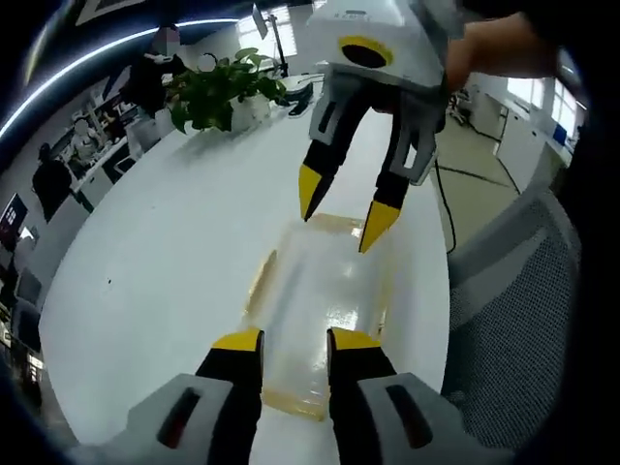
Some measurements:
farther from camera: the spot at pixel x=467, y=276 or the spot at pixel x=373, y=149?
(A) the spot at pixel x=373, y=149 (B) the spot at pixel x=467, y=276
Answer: A
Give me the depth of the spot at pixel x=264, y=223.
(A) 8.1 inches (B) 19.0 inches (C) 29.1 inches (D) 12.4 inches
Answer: D
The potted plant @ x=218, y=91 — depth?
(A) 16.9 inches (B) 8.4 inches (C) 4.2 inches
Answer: A
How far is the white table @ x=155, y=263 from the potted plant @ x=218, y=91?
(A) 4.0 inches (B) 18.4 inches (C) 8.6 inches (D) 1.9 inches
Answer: B
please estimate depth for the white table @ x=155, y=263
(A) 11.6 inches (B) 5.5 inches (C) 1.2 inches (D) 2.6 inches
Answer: A
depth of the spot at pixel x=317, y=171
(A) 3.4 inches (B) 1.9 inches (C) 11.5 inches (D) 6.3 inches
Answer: D
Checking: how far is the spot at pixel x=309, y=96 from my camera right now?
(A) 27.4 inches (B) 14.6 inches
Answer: A
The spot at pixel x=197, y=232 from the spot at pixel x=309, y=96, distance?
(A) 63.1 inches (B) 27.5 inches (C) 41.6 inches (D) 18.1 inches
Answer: B
